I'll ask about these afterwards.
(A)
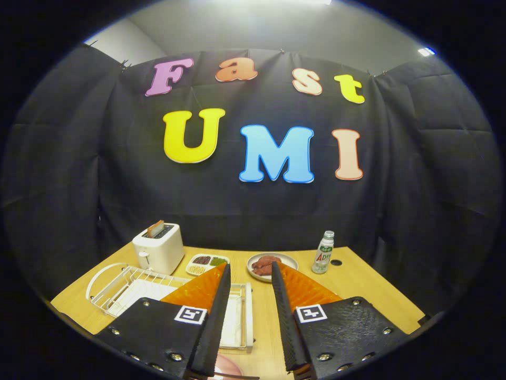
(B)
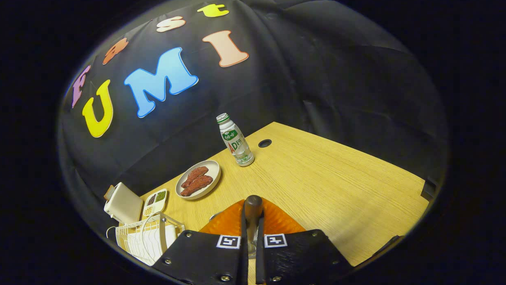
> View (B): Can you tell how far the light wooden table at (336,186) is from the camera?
~224mm
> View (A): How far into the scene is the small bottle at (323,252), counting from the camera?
~522mm
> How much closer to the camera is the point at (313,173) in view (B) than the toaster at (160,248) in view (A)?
154mm
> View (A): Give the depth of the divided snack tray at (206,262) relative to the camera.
~592mm
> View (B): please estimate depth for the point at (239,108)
~642mm
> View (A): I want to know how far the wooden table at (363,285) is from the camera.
~421mm
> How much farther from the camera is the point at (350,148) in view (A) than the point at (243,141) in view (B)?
384mm
